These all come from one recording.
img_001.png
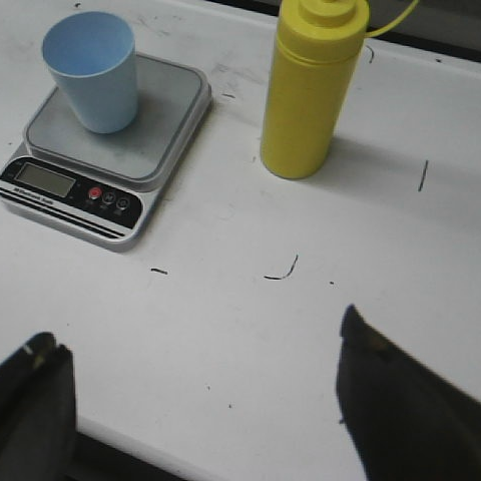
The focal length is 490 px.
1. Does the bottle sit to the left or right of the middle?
Right
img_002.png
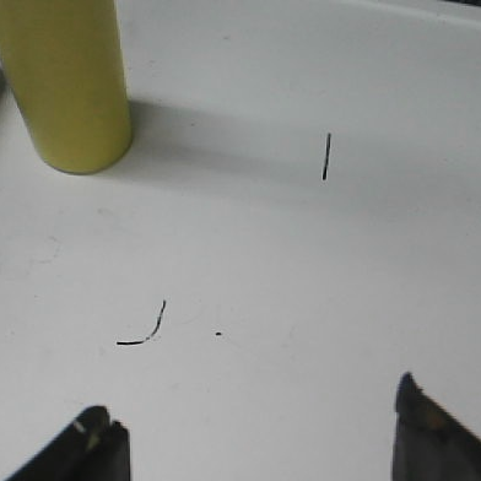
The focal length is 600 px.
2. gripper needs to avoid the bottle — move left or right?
Right
